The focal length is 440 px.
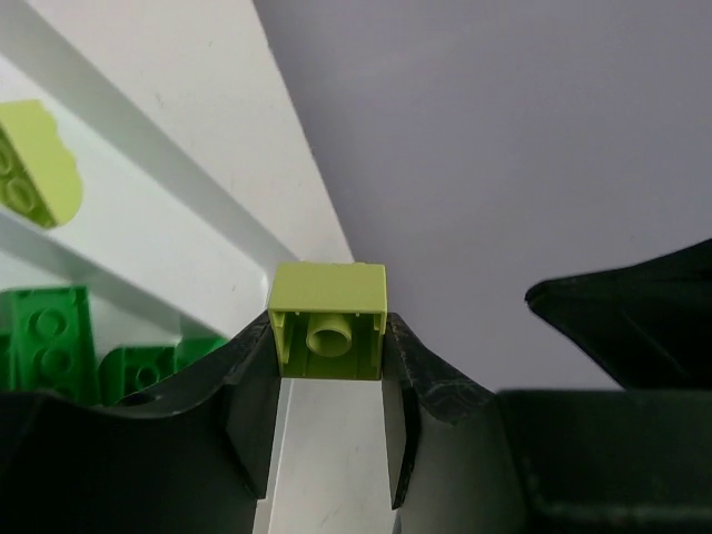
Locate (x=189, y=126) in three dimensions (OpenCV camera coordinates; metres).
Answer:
(-0.107, -0.098, 0.294)

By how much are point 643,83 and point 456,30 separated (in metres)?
0.176

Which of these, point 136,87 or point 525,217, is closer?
point 136,87

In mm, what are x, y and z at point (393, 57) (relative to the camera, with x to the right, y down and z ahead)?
(46, -214, 435)

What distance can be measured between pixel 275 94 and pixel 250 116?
0.054 meters

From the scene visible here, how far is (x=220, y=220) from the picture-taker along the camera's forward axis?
29.2 centimetres

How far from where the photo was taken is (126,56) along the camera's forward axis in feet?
0.832

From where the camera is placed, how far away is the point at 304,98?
0.476m

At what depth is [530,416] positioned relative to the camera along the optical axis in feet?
0.110

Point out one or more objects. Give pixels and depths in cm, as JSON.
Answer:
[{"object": "small pale yellow-green plastic brick", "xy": [329, 298], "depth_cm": 12.2}]

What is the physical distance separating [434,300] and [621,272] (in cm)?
38.3

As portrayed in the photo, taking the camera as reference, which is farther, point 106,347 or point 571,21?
point 571,21

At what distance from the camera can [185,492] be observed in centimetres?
6.3

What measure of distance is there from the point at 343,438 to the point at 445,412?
0.379 m

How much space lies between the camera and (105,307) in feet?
0.705

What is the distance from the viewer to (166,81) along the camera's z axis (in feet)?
0.917

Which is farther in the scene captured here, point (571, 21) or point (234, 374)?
point (571, 21)

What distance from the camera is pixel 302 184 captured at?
1.384ft
